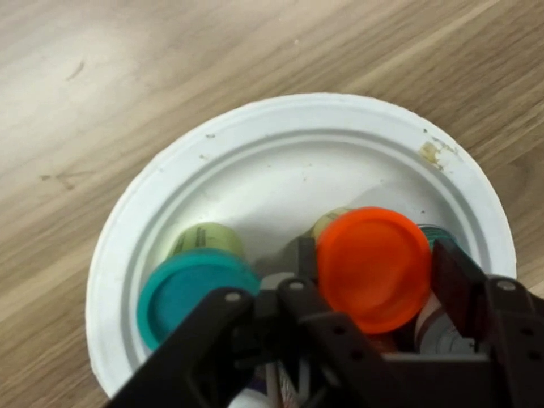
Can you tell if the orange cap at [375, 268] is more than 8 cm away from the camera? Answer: yes
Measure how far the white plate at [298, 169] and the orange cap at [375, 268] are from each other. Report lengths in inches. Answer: As the crow flies, the white plate at [298, 169] to the orange cap at [375, 268] is 2.6 in.
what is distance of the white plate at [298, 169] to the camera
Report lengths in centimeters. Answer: The camera is separated from the white plate at [298, 169] by 20.6 cm.
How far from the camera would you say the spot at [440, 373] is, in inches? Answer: Measured from the camera, the spot at [440, 373] is 3.5 in away.
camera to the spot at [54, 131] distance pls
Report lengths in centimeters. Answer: From where the picture was taken, the spot at [54, 131] is about 19.8 cm away.
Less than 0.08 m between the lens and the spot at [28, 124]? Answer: no
